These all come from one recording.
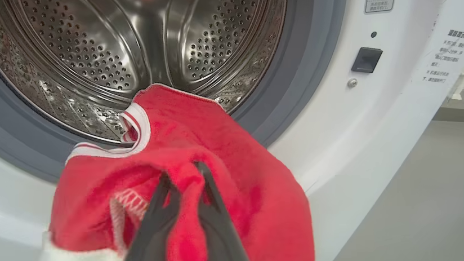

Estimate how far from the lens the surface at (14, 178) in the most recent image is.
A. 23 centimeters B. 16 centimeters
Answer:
A.
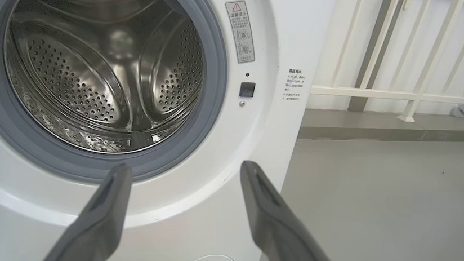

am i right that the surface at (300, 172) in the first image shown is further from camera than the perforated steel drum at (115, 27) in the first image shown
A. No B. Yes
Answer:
A.
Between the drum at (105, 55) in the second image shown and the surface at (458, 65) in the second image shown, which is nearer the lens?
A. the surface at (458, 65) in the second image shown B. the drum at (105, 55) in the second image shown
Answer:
B.
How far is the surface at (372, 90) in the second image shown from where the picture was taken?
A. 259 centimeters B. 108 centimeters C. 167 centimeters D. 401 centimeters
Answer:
C.
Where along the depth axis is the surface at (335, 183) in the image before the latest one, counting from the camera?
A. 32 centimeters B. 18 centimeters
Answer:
A.
